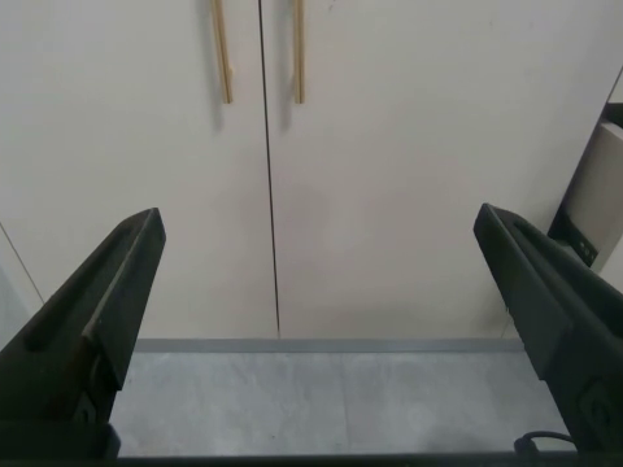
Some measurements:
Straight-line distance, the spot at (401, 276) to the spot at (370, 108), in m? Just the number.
0.285

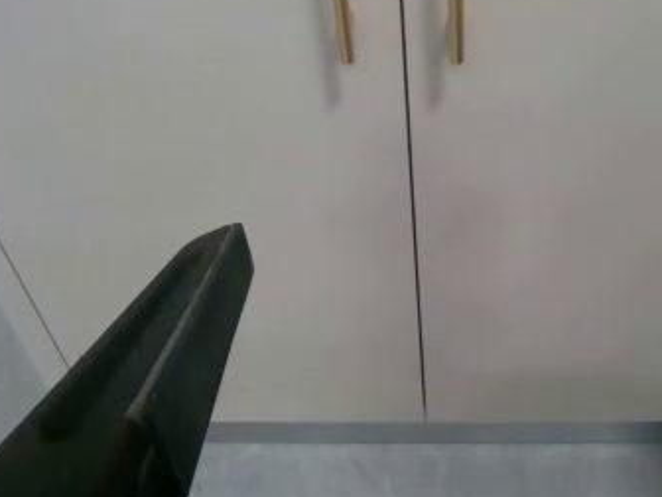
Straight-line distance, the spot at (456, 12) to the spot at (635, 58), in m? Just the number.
0.147

